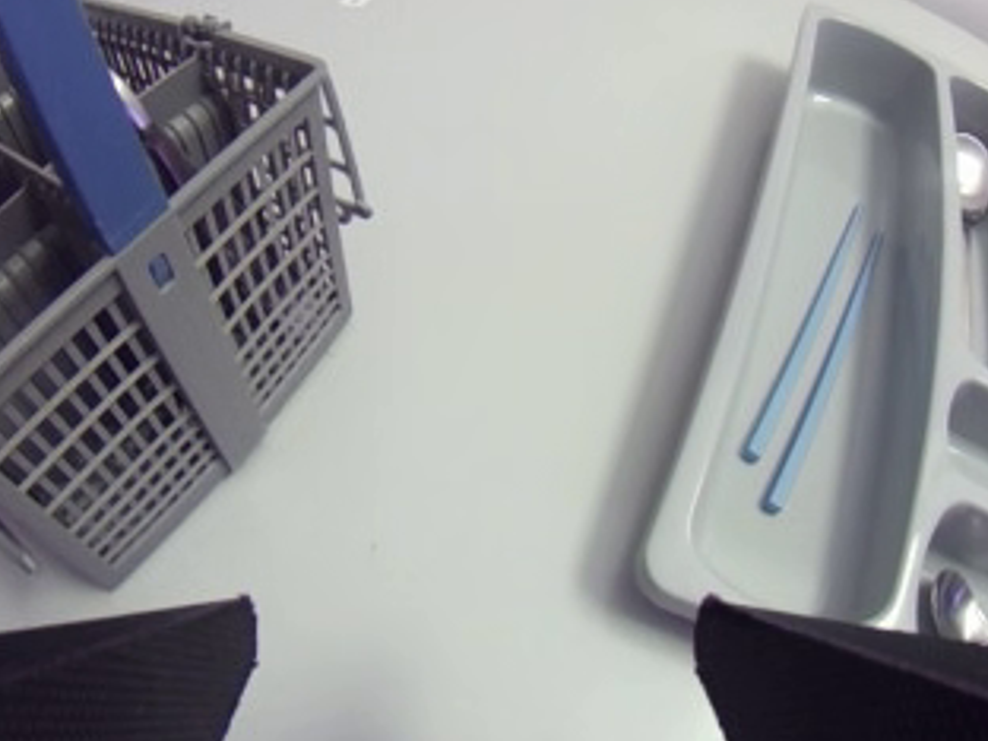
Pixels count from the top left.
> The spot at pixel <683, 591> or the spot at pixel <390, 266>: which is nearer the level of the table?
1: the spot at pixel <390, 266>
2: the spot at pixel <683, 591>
1
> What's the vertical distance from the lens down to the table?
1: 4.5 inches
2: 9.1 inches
2
